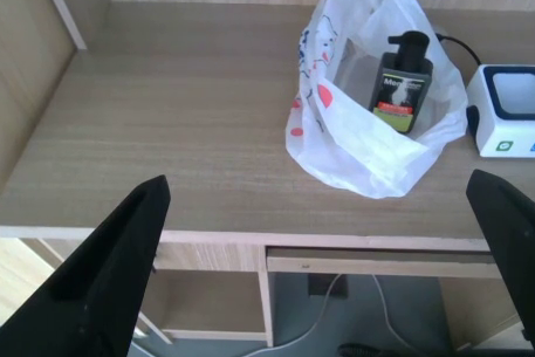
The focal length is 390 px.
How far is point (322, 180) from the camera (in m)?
0.43
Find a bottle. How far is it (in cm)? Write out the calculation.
Position in the image: (404, 71)
Opposite edges: (378, 72), (427, 87)
Apparent span = √((427 − 378)² + (87 − 72)²) = 51 px
Real span ≈ 6.0 cm
Depth = focal length × real span ÷ apparent span = 390 × 6.0 ÷ 51 = 45.9 cm
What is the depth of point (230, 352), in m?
1.03
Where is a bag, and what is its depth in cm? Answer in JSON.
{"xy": [370, 160], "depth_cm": 41.2}
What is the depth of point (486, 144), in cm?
48.1
